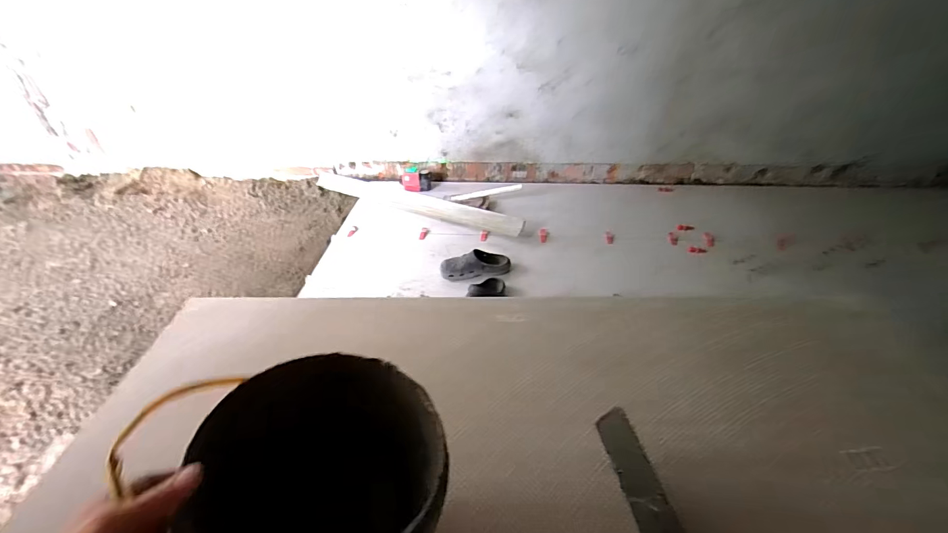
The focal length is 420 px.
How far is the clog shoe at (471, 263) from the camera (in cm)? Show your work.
Edge pixels: (440, 269), (510, 259)
Physical size parallel to the image plane: about 26.3 cm
Apparent size = sqrt((510 - 440)^2 + (269 - 259)^2) = 71 px
Depth = focal length * physical size / apparent size = 420 * 26.3 / 71 = 155.6 cm
